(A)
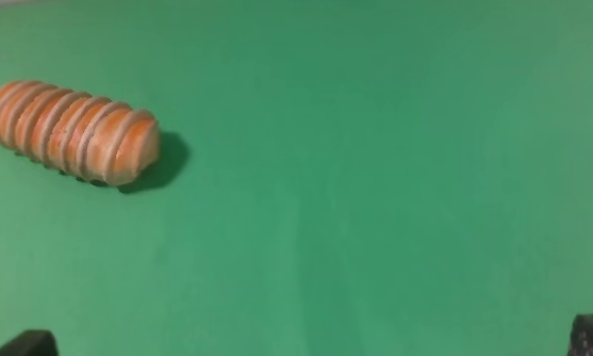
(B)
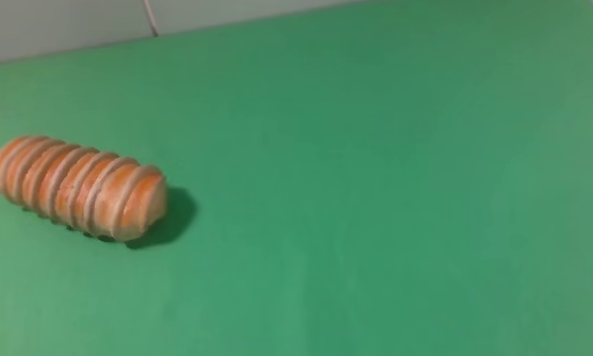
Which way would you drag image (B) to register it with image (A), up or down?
Up
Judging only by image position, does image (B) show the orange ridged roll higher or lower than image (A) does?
Lower
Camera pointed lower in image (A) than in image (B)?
Yes
